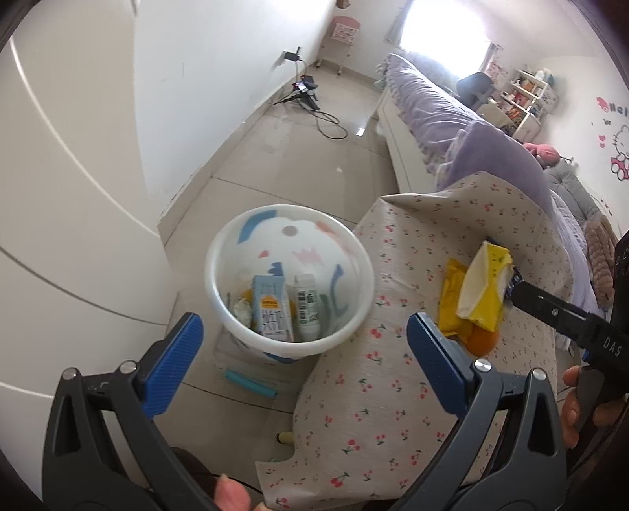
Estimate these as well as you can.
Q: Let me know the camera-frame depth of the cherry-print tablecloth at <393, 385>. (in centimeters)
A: 20.0cm.
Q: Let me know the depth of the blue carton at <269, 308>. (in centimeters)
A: 33.7cm.
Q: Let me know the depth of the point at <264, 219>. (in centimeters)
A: 30.8cm.
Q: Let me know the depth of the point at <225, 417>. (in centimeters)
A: 37.3cm.
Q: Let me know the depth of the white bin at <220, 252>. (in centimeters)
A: 26.1cm.
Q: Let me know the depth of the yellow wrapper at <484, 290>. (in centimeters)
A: 24.1cm.
